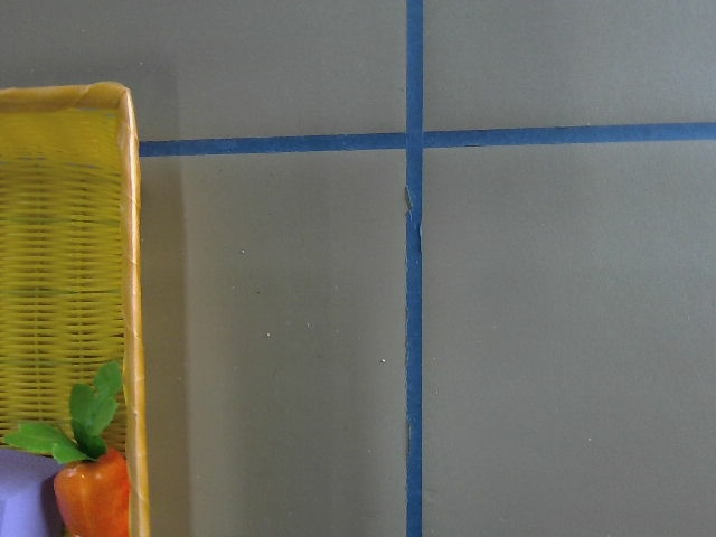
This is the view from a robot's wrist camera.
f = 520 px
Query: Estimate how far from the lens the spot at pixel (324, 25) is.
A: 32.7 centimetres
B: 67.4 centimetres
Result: A: 32.7 centimetres
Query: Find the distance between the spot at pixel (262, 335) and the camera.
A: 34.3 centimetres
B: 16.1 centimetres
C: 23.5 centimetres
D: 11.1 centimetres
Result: A: 34.3 centimetres
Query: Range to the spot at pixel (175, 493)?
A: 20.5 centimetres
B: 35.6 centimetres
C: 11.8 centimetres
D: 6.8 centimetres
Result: B: 35.6 centimetres
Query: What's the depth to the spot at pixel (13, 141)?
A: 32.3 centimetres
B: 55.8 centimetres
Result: A: 32.3 centimetres
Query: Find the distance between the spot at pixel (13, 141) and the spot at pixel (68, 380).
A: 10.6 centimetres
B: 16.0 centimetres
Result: B: 16.0 centimetres
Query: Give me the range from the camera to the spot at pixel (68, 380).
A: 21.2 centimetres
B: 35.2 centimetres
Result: B: 35.2 centimetres
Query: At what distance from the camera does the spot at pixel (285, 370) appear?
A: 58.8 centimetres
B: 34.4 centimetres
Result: B: 34.4 centimetres
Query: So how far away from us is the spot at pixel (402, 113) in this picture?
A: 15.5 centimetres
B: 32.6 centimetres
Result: B: 32.6 centimetres
